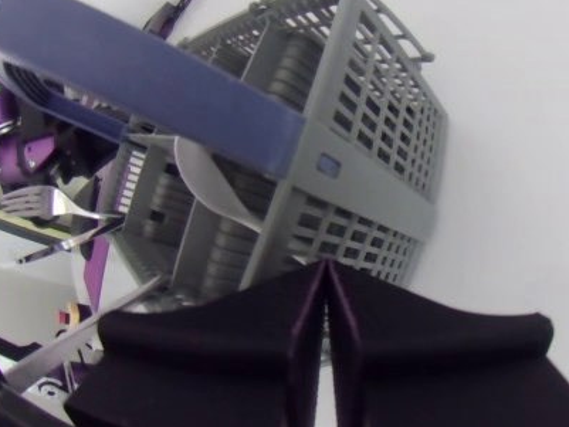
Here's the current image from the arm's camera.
> Which is at less depth: the spot at column 362, row 14 or the spot at column 484, row 162?
the spot at column 362, row 14
> What distance is the spot at column 366, row 186 from the camera at? Roughly is fine.
approximately 110 mm
> Find the depth of the spot at column 302, row 165. Roughly is fine.
approximately 91 mm
> Going by depth from the camera, is the spot at column 145, row 159 the nearer one relative to the spot at column 443, row 226? Return a boolean.
false
> Find the depth of the spot at column 484, row 131. Roughly is fine.
approximately 156 mm
